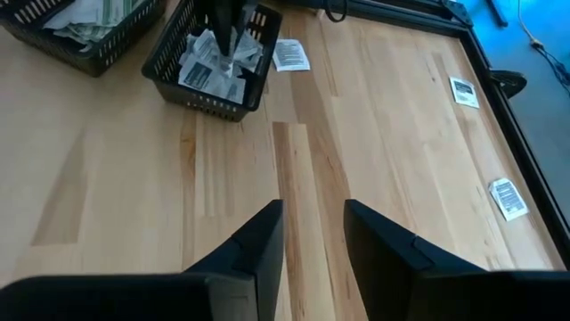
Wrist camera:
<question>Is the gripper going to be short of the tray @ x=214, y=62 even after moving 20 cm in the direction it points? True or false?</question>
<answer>True</answer>
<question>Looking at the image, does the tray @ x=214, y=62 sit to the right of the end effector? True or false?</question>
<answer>False</answer>
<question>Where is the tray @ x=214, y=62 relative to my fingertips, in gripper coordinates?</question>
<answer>Left 10.2 cm, then up 4.4 cm, then forward 26.0 cm</answer>
